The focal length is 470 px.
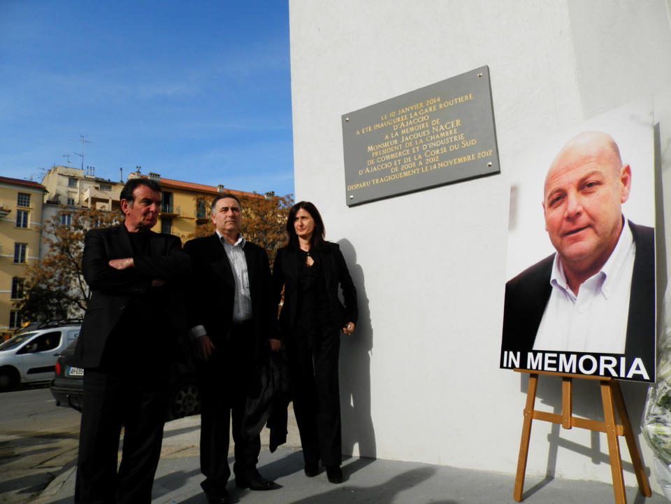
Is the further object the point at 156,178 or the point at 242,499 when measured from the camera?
the point at 156,178

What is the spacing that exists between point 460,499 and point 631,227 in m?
1.71

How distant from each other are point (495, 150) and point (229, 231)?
6.30 feet

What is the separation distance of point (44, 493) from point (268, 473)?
1.66m

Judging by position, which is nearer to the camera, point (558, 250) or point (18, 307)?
point (558, 250)

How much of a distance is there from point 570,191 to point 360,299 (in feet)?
5.89

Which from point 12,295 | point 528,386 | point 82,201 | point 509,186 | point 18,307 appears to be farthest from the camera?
point 82,201

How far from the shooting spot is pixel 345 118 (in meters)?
4.02

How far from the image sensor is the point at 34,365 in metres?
12.9

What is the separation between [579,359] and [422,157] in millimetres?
1820

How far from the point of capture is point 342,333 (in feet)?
12.7

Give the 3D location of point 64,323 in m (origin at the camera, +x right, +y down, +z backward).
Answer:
(-8.25, 2.16, -14.24)

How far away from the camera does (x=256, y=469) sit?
3.32 metres

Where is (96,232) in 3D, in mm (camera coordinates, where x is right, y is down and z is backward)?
(-1339, -112, -2623)

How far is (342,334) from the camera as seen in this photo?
12.7 feet

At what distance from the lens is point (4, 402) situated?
9.92 metres

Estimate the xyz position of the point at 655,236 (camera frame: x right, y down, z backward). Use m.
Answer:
(1.73, -0.08, -2.53)

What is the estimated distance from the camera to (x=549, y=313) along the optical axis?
2.52 m

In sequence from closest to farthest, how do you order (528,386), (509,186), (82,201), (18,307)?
(528,386)
(509,186)
(18,307)
(82,201)

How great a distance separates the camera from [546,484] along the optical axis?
272cm

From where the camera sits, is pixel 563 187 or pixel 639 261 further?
pixel 563 187

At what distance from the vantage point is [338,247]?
3635 mm

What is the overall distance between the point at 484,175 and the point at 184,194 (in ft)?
152
